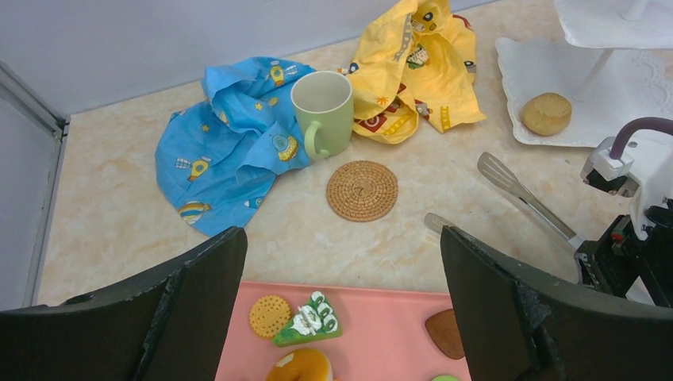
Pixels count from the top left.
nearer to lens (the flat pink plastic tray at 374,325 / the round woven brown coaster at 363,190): the flat pink plastic tray
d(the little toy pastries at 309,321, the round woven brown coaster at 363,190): 19.1 cm
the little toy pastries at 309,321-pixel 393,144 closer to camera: the little toy pastries at 309,321
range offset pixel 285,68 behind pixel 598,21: 16.7 cm
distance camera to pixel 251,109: 48.7 cm
